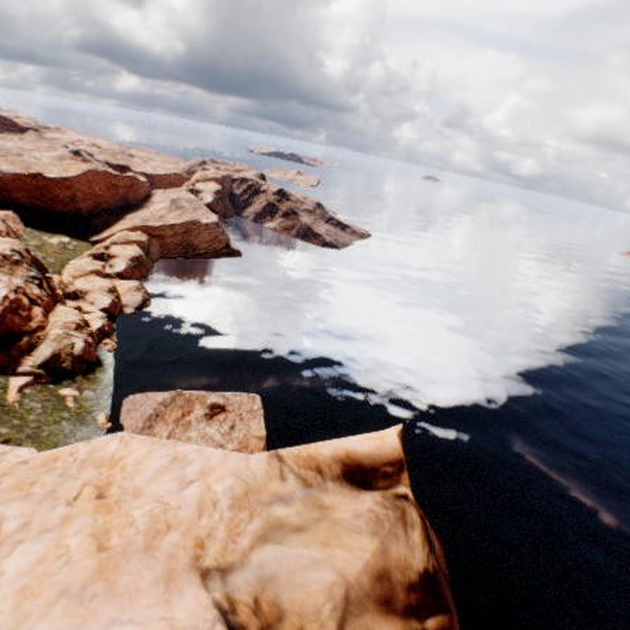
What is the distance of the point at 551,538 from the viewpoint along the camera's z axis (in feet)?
133

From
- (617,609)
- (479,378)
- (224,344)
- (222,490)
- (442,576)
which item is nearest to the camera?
(222,490)

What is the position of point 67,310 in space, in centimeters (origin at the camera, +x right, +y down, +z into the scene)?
(-2621, -41, 4536)

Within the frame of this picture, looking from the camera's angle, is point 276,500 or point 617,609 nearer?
point 276,500

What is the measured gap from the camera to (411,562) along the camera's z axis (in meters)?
11.7

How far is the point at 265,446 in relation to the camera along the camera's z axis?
133 ft

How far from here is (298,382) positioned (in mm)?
52365

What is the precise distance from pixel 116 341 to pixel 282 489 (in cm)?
4527

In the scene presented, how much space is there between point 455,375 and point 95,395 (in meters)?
44.9

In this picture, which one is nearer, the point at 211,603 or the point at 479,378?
the point at 211,603

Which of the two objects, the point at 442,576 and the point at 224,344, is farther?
the point at 224,344

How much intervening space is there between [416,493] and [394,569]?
106 ft

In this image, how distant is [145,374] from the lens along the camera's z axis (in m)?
46.7

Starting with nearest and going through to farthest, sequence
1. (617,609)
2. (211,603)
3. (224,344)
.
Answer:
(211,603)
(617,609)
(224,344)

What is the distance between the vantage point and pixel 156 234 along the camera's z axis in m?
74.9

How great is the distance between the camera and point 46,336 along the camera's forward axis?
4232 cm

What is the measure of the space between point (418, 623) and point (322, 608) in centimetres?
273

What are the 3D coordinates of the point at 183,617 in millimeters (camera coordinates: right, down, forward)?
(-2423, 5487, 8247)

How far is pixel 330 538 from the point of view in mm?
10962

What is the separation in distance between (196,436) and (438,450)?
24114mm

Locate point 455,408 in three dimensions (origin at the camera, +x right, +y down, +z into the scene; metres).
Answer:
(16.07, 10.87, 55.51)

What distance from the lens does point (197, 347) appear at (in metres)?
54.0

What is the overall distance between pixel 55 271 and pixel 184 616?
2414 inches
